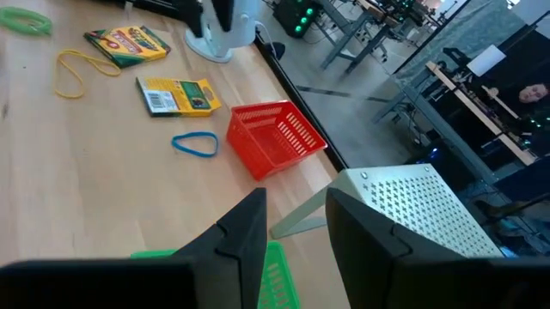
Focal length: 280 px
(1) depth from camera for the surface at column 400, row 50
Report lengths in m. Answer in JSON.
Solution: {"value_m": 3.775}
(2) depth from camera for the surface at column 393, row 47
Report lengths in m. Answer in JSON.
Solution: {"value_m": 3.854}
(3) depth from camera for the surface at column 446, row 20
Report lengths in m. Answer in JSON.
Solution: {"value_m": 3.322}
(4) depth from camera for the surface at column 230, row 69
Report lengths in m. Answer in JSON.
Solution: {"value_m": 0.582}
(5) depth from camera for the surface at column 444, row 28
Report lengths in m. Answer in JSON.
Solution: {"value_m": 3.368}
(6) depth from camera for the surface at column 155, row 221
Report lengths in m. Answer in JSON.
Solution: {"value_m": 0.304}
